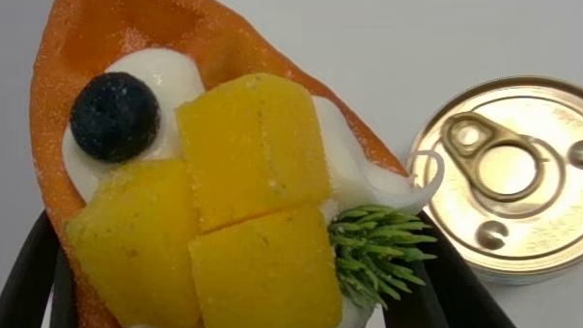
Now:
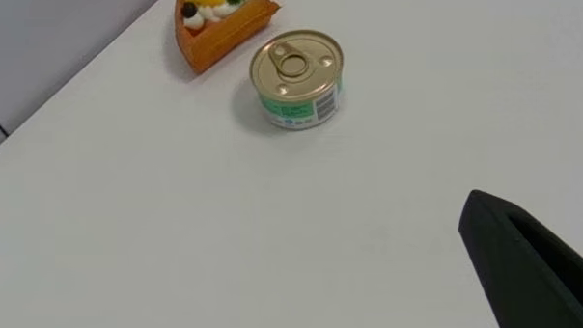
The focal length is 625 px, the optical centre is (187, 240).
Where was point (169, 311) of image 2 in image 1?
out of view
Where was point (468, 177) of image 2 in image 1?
out of view
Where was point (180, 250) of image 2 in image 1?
out of view
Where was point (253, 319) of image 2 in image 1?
out of view
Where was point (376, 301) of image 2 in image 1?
out of view
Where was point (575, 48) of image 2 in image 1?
out of view
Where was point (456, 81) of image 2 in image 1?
out of view
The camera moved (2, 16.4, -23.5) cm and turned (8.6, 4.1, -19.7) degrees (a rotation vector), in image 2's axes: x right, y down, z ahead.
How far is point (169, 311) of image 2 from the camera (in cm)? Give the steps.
Same point in image 1: out of view, so can't triangulate
Depth by eye ≈ 41.1 cm
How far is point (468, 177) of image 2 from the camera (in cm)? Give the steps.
Same point in image 1: out of view, so can't triangulate
Depth by eye ≈ 40.3 cm
